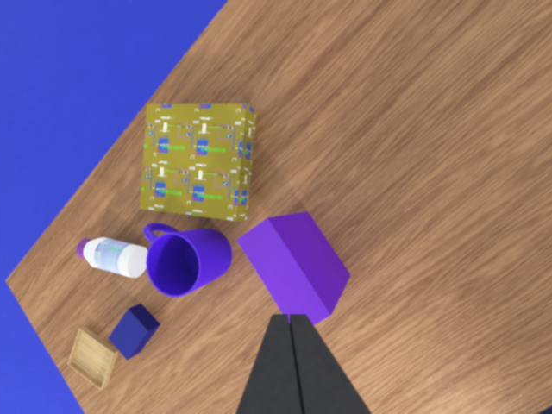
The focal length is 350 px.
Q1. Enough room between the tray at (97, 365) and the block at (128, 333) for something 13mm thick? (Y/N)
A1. Y

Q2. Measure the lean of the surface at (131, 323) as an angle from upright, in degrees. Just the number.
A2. 90

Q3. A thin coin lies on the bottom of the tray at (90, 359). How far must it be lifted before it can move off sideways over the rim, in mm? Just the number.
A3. 8

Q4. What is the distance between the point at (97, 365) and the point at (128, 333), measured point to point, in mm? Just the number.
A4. 113

